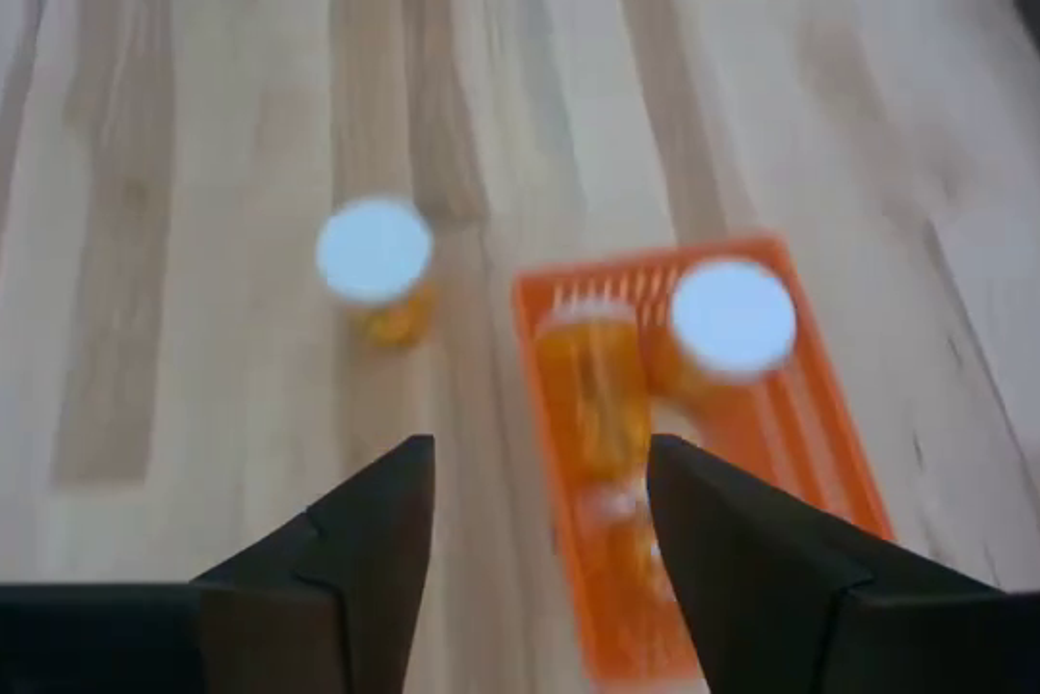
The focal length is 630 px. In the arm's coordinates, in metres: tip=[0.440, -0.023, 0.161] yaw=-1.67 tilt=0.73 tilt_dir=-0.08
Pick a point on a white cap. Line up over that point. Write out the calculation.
White cap: pixel (376, 241)
Where the gripper would land: (516, 539)
Offset right in the image ~ -0.056 m
Offset up in the image ~ 0.107 m
Image right, in the arm's axes = (cos(yaw), sin(yaw)) = (cos(-1.67), sin(-1.67)) = (-0.099, -0.995)
Image up, in the arm's axes = (-sin(yaw), cos(yaw)) = (0.995, -0.099)
Move = offset right * image right + offset up * image up = -0.056 * (-0.099, -0.995) + 0.107 * (0.995, -0.099) = (0.112, 0.045) m
Target = tip + move = (0.440, -0.023) + (0.112, 0.045) = (0.552, 0.022) m
Distance to move = sqrt(0.112**2 + 0.045**2) = 0.121 m
Lined up before moving (within 0.02 m)? 0.121 >= 0.02, so no
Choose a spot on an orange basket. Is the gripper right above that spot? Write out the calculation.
Orange basket: pixel (779, 430)
Where the gripper would land: (516, 539)
Offset right in the image ~ 0.108 m
Offset up in the image ~ 0.041 m
Image right, in the arm's axes = (cos(yaw), sin(yaw)) = (cos(-1.67), sin(-1.67)) = (-0.099, -0.995)
Image up, in the arm's axes = (-sin(yaw), cos(yaw)) = (0.995, -0.099)
Move = offset right * image right + offset up * image up = 0.108 * (-0.099, -0.995) + 0.041 * (0.995, -0.099) = (0.030, -0.112) m
Target = tip + move = (0.440, -0.023) + (0.030, -0.112) = (0.470, -0.135) m
Distance to move = sqrt(0.030**2 + (-0.112)**2) = 0.116 m
Lined up (within 0.02 m)? 0.116 >= 0.02, so no
